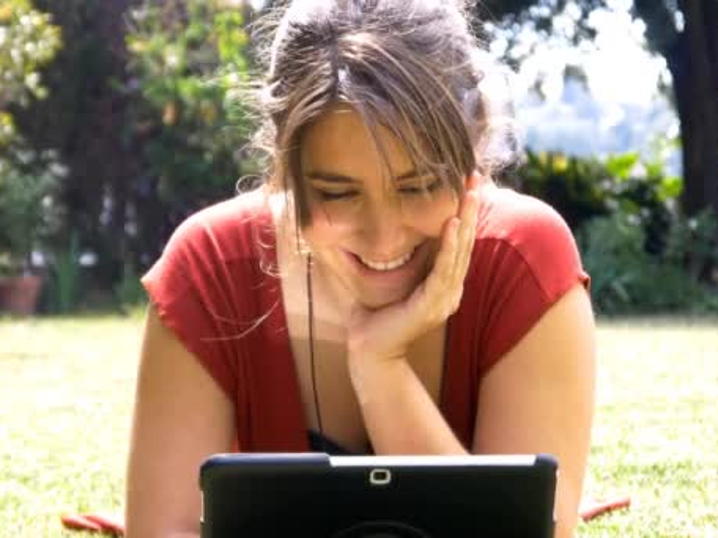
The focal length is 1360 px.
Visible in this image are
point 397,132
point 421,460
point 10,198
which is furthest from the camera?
point 10,198

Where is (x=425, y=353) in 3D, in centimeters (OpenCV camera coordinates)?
(11, 14, 219)

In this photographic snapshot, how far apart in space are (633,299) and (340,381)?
10.0m

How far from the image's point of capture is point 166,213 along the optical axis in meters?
15.5

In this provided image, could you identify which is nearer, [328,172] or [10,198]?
[328,172]

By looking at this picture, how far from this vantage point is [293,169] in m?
1.89

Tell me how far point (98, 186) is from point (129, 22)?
1.92 m

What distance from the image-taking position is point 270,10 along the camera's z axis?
7.57ft

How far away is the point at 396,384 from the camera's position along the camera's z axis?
199cm

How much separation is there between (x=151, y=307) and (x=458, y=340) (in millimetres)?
483

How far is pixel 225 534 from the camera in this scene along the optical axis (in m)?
1.56

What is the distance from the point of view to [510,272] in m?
2.09

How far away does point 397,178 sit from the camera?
1.82m

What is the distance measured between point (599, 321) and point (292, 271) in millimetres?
8938

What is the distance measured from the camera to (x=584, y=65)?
13.9m

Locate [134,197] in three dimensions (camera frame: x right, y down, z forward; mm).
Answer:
(-2616, -836, 15788)

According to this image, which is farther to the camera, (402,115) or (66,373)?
(66,373)

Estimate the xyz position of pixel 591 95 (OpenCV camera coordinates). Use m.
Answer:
(2.55, -1.91, 15.04)

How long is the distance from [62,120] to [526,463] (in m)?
14.3

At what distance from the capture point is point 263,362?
2.19 meters

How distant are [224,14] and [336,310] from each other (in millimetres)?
12350

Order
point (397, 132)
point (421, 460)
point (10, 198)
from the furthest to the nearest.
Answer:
point (10, 198) → point (397, 132) → point (421, 460)

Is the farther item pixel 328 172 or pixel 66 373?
pixel 66 373
